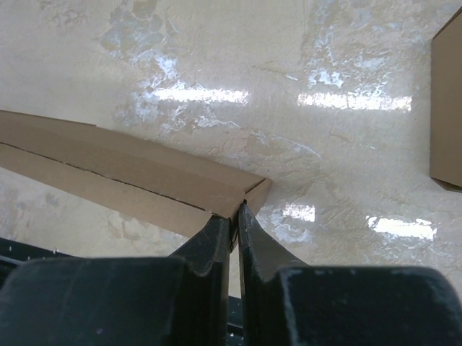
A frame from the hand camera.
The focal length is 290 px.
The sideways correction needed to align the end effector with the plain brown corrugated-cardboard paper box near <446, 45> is 0.145 m to the right.
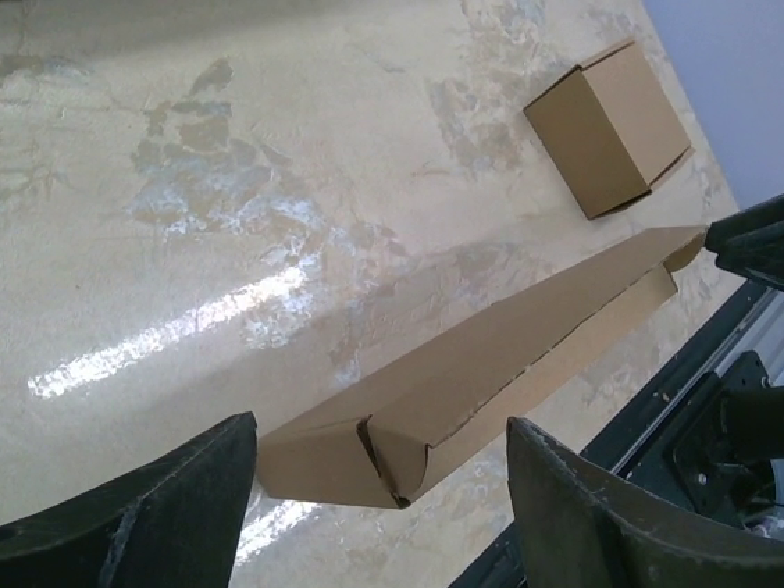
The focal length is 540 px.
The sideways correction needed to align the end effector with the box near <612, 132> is 0.167 m to the right.
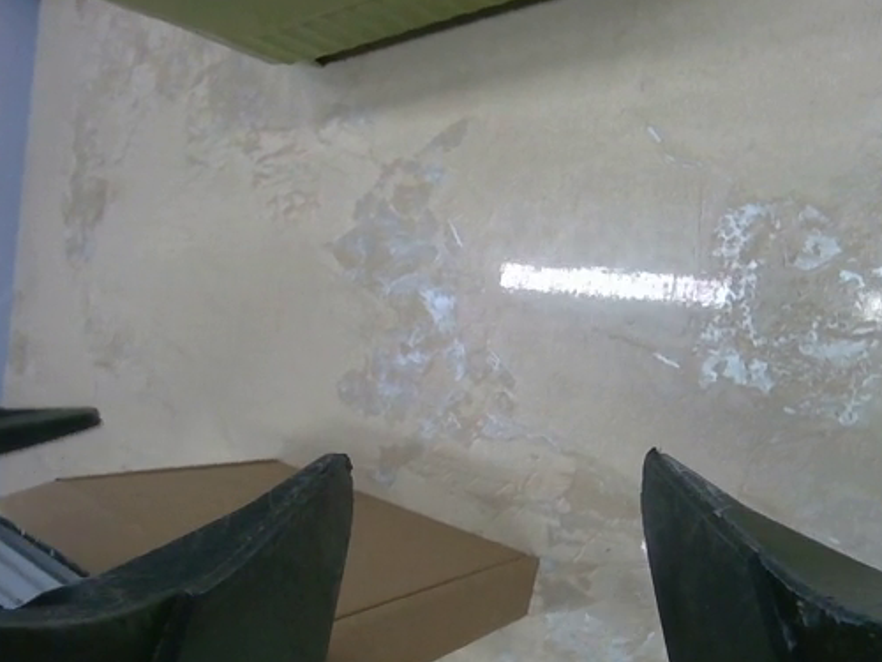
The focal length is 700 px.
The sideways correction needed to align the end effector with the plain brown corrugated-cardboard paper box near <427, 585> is 0.026 m to the left.
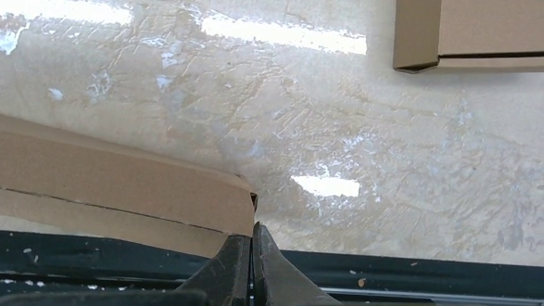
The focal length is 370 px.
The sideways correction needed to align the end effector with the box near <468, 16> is 0.120 m to the right.
